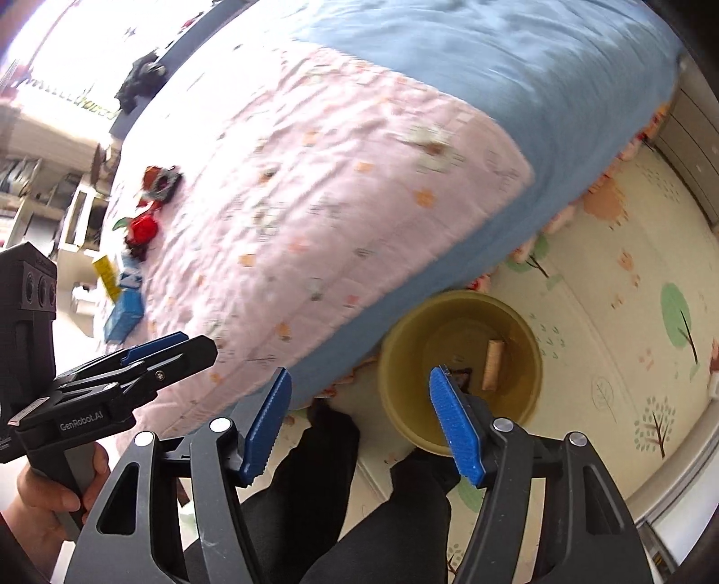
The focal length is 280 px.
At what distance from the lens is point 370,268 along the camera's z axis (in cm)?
25.3

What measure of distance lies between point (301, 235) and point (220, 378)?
209mm

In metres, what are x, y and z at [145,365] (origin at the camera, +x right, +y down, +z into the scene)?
(-0.107, 0.032, 0.107)

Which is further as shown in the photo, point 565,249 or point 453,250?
point 565,249

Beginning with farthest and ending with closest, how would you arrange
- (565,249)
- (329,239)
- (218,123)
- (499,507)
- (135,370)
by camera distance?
(565,249)
(218,123)
(329,239)
(135,370)
(499,507)

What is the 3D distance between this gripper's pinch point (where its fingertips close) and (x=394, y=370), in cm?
39.3

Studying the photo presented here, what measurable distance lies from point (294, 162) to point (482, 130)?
20.4cm

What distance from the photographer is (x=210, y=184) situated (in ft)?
1.159

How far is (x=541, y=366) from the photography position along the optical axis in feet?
1.180

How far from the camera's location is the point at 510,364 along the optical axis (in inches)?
22.30

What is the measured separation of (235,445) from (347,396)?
743 millimetres

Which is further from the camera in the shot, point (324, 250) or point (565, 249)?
point (565, 249)

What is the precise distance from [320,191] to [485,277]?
1.318 ft

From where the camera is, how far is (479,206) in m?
0.227

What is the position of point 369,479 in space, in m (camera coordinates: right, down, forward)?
(0.035, 0.534, 0.712)

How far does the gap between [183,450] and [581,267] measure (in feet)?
2.684

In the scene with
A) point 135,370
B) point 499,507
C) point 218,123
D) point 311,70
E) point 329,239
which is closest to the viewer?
point 499,507

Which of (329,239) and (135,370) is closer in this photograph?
(135,370)

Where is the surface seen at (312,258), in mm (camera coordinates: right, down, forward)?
(-42, -41, 254)

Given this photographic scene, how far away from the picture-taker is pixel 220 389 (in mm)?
319

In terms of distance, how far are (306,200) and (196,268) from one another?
0.655ft

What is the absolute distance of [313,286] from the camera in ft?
0.856

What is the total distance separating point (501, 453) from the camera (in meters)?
0.063

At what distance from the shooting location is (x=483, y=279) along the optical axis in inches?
19.83

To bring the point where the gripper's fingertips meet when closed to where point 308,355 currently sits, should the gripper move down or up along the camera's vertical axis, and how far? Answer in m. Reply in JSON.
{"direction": "down", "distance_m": 0.024}

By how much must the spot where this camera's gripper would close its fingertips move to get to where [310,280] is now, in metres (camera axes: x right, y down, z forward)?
(-0.046, -0.057, 0.130)

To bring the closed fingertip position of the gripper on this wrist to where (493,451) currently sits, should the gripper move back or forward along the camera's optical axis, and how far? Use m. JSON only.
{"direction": "back", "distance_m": 0.062}
